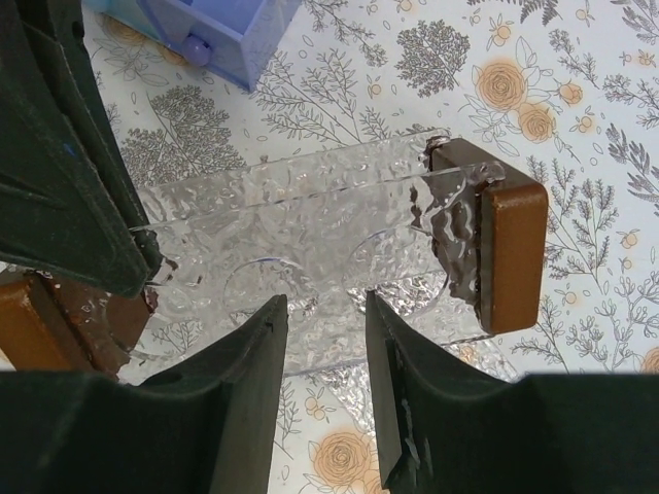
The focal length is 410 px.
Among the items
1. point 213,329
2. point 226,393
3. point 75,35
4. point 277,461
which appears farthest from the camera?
point 277,461

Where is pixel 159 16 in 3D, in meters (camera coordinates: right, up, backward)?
(-0.109, 0.149, -0.254)

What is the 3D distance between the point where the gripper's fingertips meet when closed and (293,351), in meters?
0.03

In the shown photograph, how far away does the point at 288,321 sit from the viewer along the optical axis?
0.497ft

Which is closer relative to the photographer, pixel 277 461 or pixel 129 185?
pixel 129 185

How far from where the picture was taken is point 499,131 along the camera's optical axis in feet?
1.04

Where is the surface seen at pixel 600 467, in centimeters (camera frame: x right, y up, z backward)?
(2.0, -1.6, -3.0)

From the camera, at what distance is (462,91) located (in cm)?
31.6

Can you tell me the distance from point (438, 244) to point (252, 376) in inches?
3.39

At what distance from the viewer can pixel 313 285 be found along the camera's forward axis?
14.6 cm

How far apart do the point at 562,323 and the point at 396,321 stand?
262mm

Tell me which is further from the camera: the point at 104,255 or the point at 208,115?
the point at 208,115

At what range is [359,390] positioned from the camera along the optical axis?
11.94 inches

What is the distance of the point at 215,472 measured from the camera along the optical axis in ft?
0.21

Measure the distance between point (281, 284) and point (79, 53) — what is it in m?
0.10

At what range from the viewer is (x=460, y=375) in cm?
7.7

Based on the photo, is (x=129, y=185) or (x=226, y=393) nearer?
(x=226, y=393)

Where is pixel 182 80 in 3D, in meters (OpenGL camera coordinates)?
(-0.111, 0.129, -0.303)

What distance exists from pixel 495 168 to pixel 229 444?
117mm

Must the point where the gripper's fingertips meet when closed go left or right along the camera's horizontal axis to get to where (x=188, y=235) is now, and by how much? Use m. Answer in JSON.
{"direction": "left", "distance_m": 0.046}

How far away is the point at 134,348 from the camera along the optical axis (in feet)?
0.49

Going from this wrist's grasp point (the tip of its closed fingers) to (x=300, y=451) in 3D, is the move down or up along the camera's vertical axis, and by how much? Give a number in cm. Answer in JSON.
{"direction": "down", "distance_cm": 13.0}

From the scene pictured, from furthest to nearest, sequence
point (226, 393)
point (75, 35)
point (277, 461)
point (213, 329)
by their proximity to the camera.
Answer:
point (277, 461), point (213, 329), point (75, 35), point (226, 393)

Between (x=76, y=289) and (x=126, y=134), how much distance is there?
0.20 meters

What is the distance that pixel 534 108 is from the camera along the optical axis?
12.55 inches

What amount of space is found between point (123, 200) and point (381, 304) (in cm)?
9.2

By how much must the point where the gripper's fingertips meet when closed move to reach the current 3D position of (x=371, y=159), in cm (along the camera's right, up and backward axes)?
(1.9, 5.9, -2.5)
